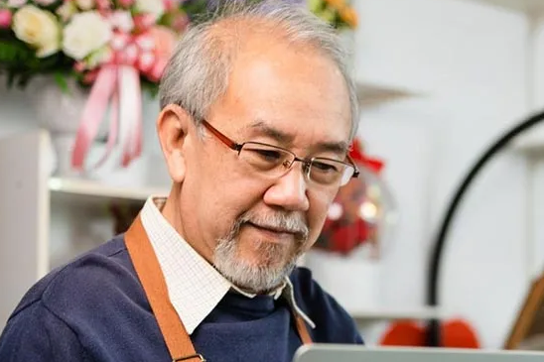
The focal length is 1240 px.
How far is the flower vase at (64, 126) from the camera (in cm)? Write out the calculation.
Edges: (31, 83), (138, 187)
Real size ≈ 27.2 cm
Size in the image = √((138 − 31)² + (187 − 83)²) = 149 px
Depth = focal length × real size / size in the image = 1240 × 27.2 / 149 = 226.4 cm
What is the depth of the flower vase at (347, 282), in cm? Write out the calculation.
Edges: (304, 265), (380, 265)
Real size ≈ 17.2 cm
Size in the image = 380 − 304 = 76 px
Depth = focal length × real size / size in the image = 1240 × 17.2 / 76 = 280.6 cm
